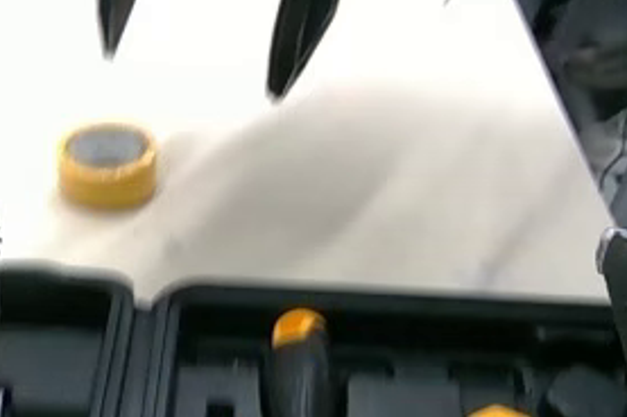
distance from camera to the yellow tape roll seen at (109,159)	0.419 m
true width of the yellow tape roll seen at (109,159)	0.044 m
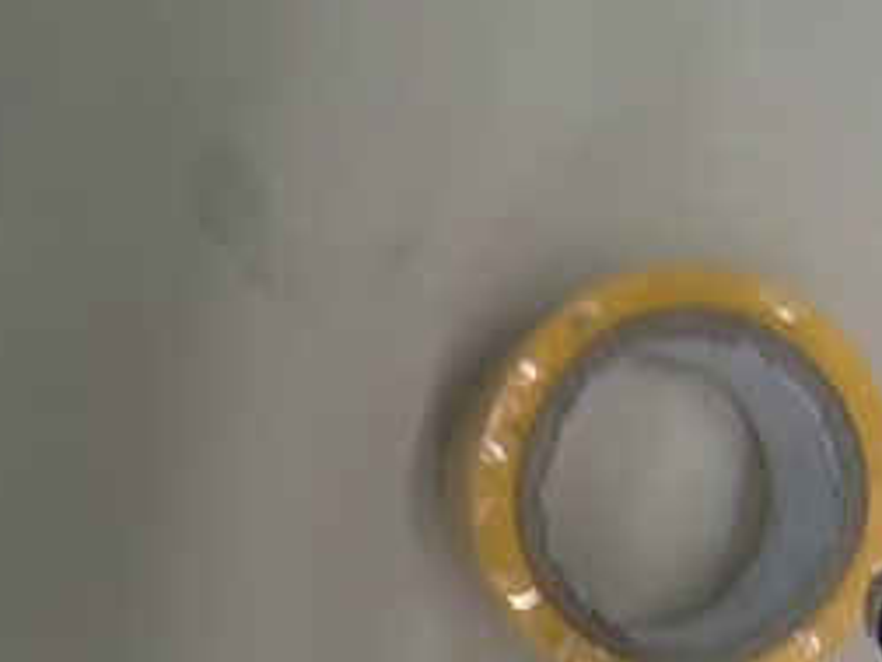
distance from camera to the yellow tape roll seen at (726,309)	0.138 m
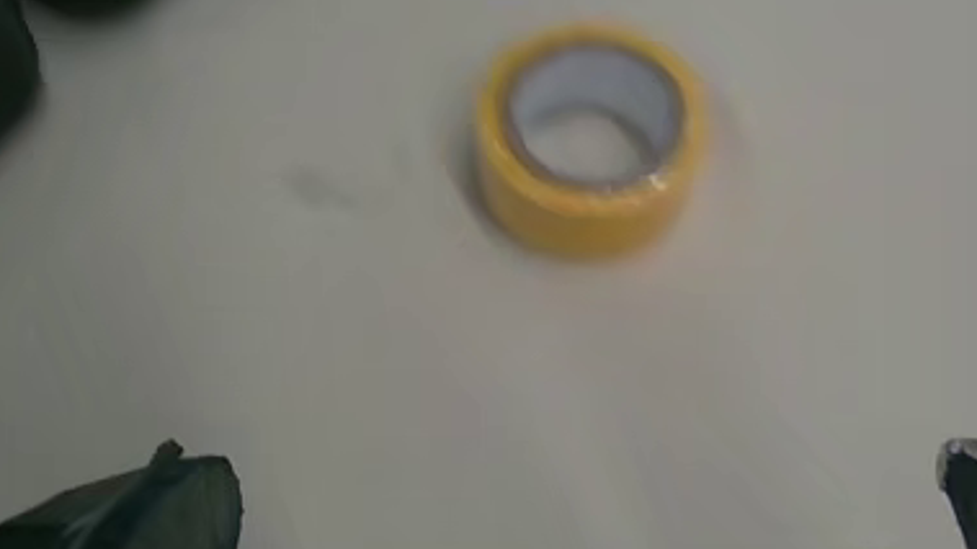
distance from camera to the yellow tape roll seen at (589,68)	0.206 m
